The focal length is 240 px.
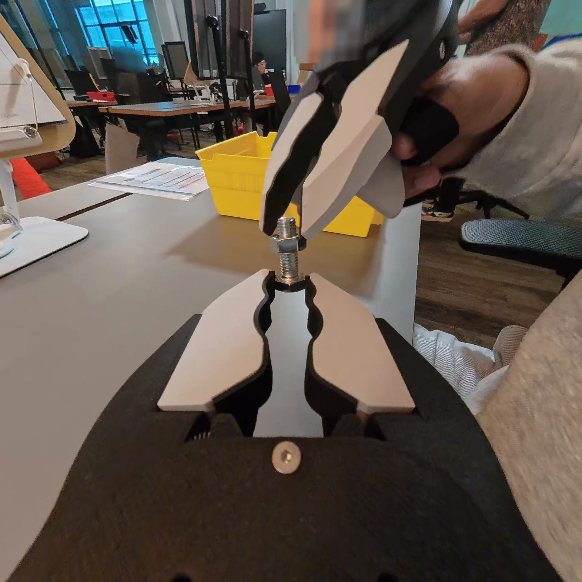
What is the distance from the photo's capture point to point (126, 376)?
0.670 ft

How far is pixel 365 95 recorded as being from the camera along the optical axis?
0.108 metres

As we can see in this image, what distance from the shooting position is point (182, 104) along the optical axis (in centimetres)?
229.3

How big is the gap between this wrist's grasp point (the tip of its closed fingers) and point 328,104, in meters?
0.097

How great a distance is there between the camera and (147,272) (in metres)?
0.314

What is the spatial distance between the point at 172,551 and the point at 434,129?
0.170 m

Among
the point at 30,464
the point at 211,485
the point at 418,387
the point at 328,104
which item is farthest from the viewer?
the point at 30,464

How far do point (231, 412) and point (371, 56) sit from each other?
168mm

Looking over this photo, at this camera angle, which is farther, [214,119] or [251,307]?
[214,119]

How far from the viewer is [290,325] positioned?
0.807 feet

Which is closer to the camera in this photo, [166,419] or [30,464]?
[166,419]

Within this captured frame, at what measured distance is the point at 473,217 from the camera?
2059 millimetres

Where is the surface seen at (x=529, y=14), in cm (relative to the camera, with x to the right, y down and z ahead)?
(100.8, -117.2, 103.4)

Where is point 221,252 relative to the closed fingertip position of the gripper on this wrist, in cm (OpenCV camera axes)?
(-9.8, -4.6, 20.5)

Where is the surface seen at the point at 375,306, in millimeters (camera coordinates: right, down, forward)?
(92, 17, 266)

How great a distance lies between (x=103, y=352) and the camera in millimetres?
223

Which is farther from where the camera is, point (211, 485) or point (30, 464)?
point (30, 464)

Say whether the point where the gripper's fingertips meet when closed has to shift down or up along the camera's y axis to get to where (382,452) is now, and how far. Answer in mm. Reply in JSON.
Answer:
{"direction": "down", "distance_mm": 43}

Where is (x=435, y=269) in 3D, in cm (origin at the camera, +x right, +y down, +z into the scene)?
(90.2, -13.5, 152.2)

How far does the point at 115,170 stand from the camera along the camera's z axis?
2208 millimetres

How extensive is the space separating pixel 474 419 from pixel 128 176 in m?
0.795

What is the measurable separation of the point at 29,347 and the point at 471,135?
0.389m

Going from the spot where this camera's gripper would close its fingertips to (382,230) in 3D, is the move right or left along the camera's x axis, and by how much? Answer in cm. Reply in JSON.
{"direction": "right", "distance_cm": 15.1}

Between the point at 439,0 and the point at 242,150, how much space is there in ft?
1.430

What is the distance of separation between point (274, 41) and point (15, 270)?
6.399 meters

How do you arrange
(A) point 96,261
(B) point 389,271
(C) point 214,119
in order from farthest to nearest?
(C) point 214,119, (A) point 96,261, (B) point 389,271

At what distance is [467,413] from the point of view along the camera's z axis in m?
0.062
